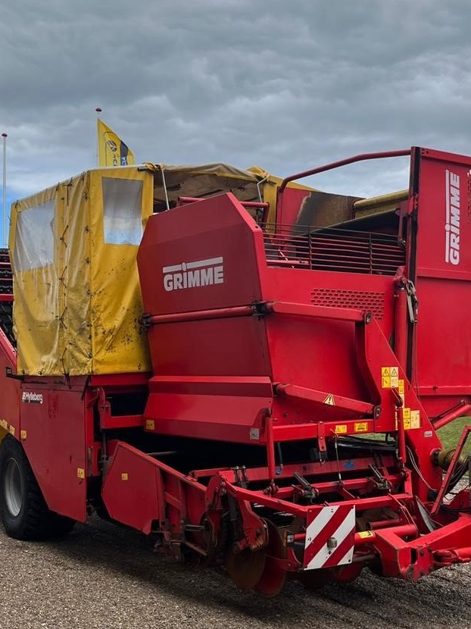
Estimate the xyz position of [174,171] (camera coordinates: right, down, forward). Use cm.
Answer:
(-48, -113, 721)

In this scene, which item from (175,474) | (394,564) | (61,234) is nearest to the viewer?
(394,564)

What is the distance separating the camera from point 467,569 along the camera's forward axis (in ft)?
22.2

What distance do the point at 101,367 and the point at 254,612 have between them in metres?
2.23

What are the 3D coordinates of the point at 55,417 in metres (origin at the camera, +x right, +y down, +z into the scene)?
(-1.48, 0.86, 7.38)

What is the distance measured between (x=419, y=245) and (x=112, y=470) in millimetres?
2803

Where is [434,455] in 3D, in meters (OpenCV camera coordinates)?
(1.39, 0.99, 6.13)

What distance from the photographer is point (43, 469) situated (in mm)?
7599

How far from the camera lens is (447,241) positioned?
20.8 feet

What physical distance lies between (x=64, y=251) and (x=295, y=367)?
8.31ft

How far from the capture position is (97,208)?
6.90 m

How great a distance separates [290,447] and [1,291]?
4670 mm

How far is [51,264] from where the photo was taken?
24.7 ft

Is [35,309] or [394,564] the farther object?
[35,309]

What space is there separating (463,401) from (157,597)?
2.65 metres

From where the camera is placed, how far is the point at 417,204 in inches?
243

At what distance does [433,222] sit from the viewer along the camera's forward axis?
20.6 feet

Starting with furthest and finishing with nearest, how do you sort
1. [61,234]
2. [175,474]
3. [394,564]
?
[61,234] → [175,474] → [394,564]

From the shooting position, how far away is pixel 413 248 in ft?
20.3

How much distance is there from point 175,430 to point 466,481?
2849 mm

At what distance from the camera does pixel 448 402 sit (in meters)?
6.50

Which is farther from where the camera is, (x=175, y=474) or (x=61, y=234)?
(x=61, y=234)

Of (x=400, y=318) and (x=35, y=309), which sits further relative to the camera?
(x=35, y=309)
